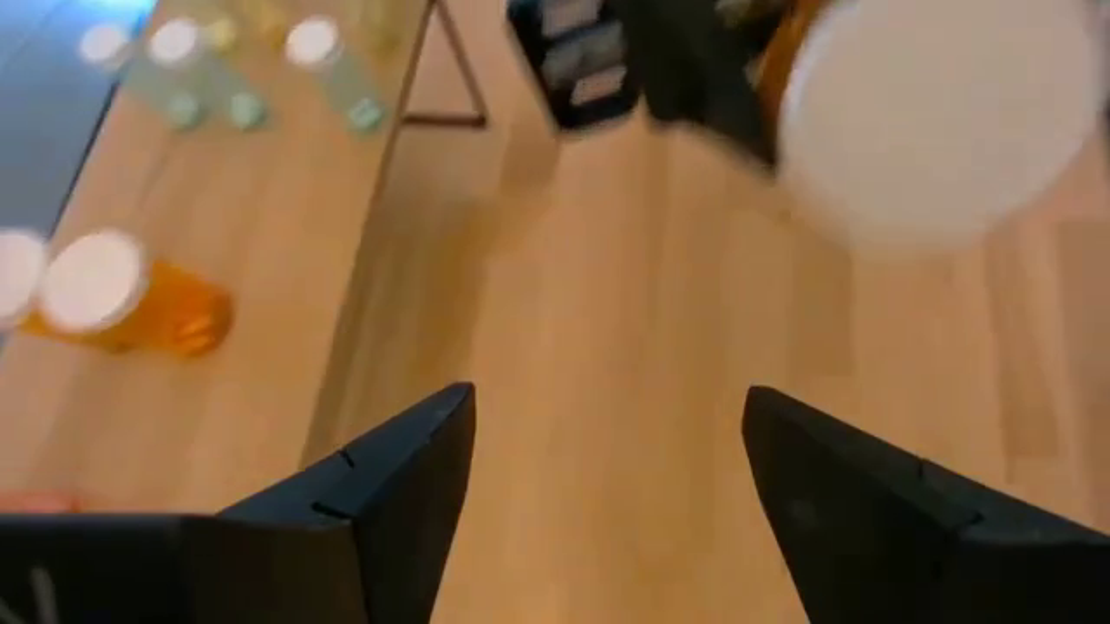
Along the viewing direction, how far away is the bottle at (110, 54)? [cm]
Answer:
About 29 cm
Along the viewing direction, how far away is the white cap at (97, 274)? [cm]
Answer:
About 24 cm
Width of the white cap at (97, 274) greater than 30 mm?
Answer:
Yes
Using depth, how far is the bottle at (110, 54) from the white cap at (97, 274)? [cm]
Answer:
About 13 cm
